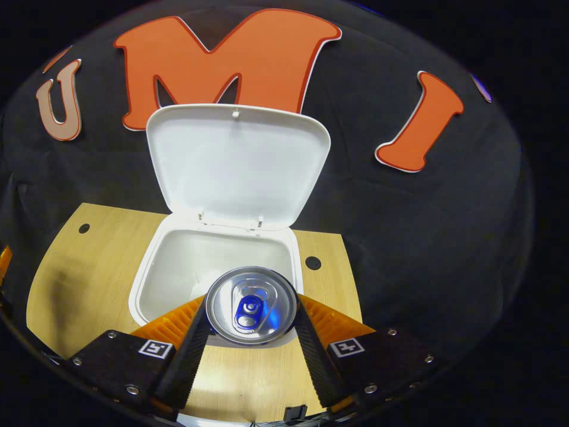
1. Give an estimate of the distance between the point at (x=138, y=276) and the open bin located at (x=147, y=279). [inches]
0.4
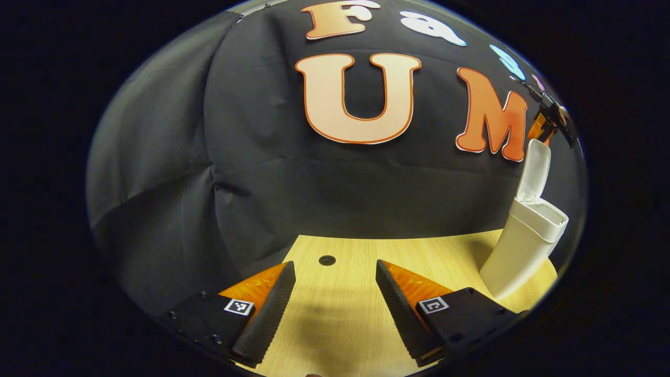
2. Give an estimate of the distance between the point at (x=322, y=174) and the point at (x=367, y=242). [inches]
13.7
